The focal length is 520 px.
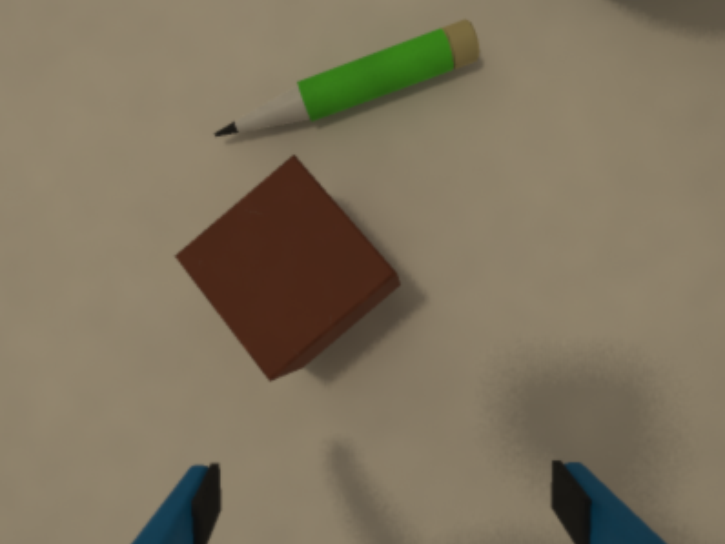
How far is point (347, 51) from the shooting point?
207 millimetres

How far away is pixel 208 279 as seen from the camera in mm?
154

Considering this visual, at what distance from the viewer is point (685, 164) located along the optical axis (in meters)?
0.191

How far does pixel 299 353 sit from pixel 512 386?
0.083 meters

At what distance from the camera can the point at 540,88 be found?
0.199m

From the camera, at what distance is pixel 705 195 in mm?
190

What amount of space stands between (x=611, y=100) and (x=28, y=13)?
25.1cm

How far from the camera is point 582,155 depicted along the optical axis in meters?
0.195

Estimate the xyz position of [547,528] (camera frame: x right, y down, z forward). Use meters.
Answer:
(0.062, 0.086, 0.184)

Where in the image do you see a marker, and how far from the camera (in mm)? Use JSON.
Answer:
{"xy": [367, 79], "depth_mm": 190}

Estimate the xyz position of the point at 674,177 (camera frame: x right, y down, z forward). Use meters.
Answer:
(0.112, -0.035, 0.191)

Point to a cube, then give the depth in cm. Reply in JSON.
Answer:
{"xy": [288, 270], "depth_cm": 15.2}

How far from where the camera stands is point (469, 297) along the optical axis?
0.636ft

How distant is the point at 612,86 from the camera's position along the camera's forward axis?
19.6 cm
